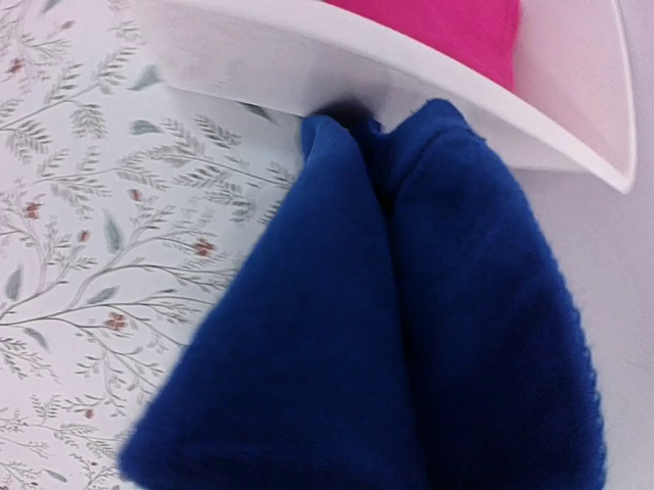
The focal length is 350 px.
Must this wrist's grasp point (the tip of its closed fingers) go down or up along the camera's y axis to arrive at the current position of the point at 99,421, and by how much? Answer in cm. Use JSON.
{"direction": "down", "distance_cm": 10.0}

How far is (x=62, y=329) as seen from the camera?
0.208 meters

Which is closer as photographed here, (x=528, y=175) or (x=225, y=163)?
(x=225, y=163)

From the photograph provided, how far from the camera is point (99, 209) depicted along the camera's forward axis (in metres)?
0.212

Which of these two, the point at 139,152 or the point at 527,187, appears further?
the point at 527,187

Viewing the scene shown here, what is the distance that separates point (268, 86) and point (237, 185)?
9.5cm

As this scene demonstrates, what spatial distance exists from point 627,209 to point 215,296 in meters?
0.339

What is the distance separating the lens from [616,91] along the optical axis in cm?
19.1

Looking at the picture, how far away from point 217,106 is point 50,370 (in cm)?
24.9

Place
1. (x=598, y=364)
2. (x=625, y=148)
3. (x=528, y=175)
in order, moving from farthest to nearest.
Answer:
(x=528, y=175) → (x=598, y=364) → (x=625, y=148)

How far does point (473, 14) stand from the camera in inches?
9.92

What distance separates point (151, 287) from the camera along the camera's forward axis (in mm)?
234

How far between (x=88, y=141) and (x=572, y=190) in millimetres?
396

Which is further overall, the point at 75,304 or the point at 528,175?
the point at 528,175

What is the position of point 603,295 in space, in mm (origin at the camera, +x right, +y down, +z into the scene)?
(232, 45, 229)

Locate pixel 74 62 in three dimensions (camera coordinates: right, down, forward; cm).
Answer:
(-18.7, -13.2, 18.5)

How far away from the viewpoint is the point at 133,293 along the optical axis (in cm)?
22.9

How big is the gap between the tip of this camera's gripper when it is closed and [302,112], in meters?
0.193

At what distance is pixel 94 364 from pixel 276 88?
0.244 metres

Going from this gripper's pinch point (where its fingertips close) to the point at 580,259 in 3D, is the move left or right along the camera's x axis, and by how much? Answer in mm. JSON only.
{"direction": "right", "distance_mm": 221}

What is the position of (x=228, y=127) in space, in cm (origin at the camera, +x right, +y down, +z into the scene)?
(-7.4, -8.5, 24.0)

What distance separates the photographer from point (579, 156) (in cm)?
15.0

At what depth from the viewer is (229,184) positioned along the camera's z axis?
0.810 ft

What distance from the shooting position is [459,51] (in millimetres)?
250

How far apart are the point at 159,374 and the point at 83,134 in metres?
0.193

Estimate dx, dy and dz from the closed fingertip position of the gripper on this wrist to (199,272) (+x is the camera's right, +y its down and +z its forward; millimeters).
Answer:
(-97, -30, 154)

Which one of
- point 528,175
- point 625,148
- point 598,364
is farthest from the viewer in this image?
point 528,175
